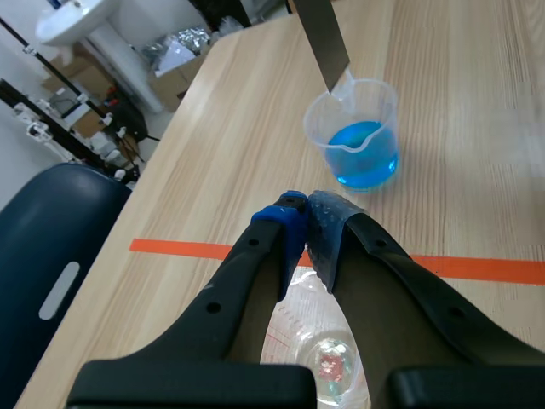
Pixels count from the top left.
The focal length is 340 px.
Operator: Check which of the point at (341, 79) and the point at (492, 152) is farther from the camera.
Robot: point at (492, 152)
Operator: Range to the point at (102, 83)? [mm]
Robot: 2252
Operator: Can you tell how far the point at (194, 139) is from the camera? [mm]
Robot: 577
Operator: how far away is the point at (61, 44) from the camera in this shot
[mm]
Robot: 1842
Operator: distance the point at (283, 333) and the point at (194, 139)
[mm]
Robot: 381
